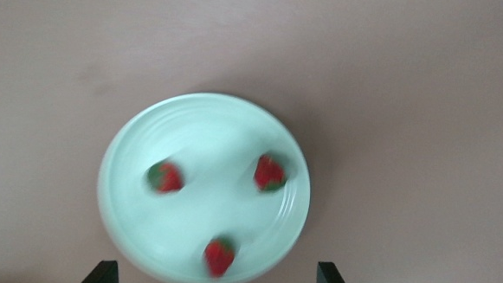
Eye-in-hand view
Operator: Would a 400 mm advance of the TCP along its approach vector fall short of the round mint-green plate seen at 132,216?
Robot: no
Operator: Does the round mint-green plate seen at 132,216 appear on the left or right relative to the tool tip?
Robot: My answer: left.
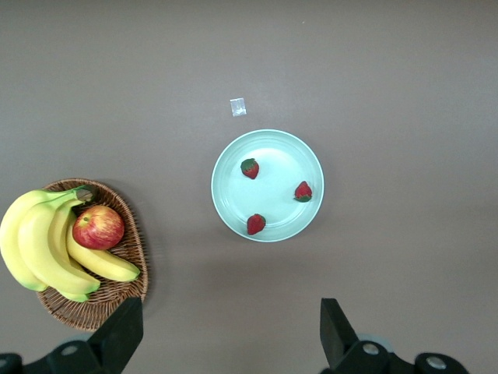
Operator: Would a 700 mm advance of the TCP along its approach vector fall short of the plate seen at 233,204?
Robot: no
